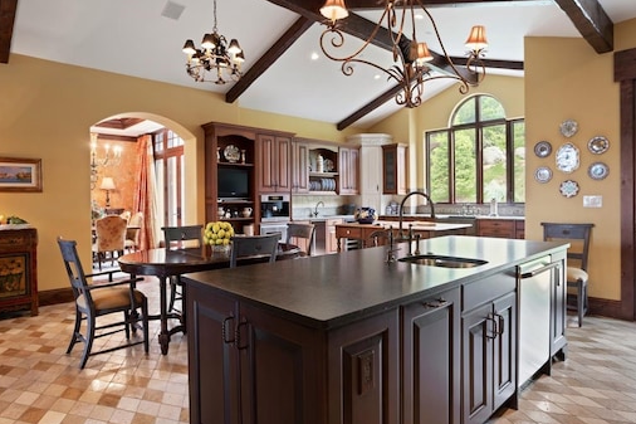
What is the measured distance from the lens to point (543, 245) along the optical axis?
2.92m

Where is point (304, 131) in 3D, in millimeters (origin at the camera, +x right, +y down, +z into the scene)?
(-264, -1622, 7948)

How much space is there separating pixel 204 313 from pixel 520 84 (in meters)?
7.02

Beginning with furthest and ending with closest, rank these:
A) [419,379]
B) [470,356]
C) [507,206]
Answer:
[507,206]
[470,356]
[419,379]

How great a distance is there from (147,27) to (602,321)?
597 centimetres

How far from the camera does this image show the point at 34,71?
15.6ft

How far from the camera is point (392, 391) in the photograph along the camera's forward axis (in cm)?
147

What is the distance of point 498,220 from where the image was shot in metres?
6.55

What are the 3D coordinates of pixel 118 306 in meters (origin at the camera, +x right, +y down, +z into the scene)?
(-1.61, 0.76, 3.24)

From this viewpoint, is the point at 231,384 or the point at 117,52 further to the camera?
the point at 117,52

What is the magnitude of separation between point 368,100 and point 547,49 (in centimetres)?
372

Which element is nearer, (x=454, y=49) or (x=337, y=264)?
(x=337, y=264)

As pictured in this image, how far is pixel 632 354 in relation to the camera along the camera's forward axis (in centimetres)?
317

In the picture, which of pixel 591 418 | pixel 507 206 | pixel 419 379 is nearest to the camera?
pixel 419 379

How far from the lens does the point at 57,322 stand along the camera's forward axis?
4.20m

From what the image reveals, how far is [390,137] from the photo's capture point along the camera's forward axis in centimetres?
852

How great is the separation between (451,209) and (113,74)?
20.4ft

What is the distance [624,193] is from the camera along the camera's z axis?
4.01 meters

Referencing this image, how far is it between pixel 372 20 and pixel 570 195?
3233mm

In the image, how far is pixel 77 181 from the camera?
5.12 meters

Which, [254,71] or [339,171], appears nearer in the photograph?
[254,71]

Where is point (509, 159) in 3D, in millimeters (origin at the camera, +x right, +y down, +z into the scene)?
(3452, -954, 7088)

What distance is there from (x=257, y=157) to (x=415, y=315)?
5.34m
